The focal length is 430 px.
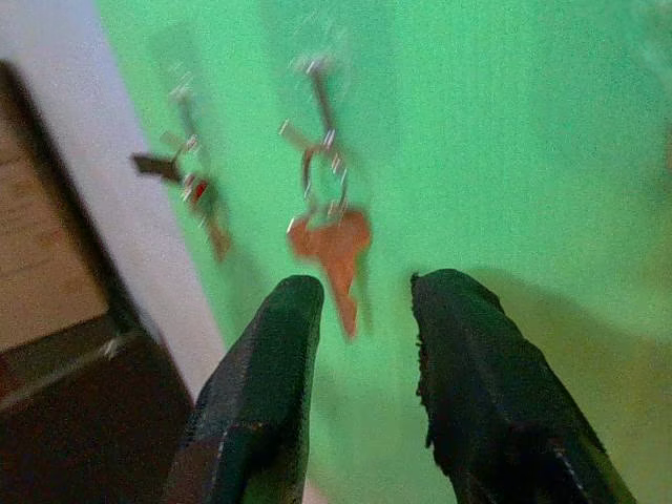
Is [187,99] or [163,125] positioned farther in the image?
[163,125]

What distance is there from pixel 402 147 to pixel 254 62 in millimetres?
61

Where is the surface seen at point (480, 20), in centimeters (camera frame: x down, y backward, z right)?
(-4.0, -7.4, 2.5)

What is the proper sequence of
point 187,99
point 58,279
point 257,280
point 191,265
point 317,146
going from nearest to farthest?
point 317,146 → point 187,99 → point 257,280 → point 191,265 → point 58,279

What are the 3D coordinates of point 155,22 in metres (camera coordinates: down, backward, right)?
(-0.094, -0.177, -0.075)

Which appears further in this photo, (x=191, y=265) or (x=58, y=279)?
(x=58, y=279)

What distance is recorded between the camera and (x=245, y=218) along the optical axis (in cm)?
19.4

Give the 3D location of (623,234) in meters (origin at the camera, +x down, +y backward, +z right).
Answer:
(-0.002, -0.070, 0.048)

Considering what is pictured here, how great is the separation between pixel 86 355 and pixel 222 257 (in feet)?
1.490

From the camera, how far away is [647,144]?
0.063 metres

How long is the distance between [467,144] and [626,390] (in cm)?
5.8

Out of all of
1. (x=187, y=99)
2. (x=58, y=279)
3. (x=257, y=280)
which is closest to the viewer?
(x=187, y=99)

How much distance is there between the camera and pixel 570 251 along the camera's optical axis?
7.9 cm

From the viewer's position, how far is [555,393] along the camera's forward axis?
0.065 m

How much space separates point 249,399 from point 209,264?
0.728ft

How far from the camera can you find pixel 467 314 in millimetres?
82

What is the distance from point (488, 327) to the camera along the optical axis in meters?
0.078

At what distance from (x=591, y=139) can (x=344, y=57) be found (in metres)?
0.059

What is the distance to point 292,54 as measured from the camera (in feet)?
0.381

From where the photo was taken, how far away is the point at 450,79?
8.3 centimetres

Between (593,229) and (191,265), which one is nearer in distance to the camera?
(593,229)

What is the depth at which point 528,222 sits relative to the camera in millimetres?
83

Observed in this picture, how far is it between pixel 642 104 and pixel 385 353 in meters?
0.104
